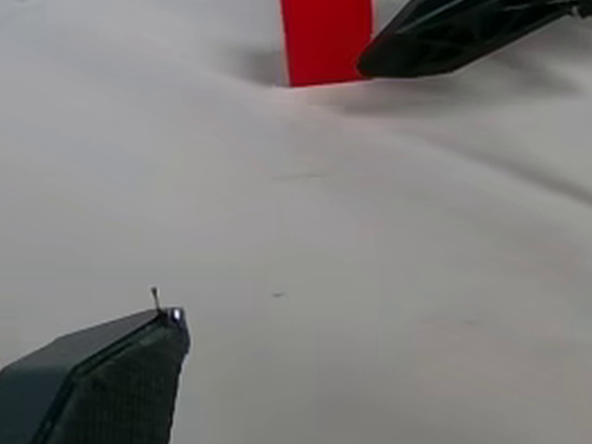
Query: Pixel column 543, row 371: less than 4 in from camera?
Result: no
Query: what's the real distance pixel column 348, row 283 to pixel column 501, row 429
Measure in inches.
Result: 2.3 in
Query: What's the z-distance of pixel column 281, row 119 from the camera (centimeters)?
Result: 29.0 cm
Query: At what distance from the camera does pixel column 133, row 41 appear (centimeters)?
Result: 35.3 cm
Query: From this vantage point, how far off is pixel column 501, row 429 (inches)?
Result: 6.8 in
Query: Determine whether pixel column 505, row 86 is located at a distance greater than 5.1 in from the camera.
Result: yes
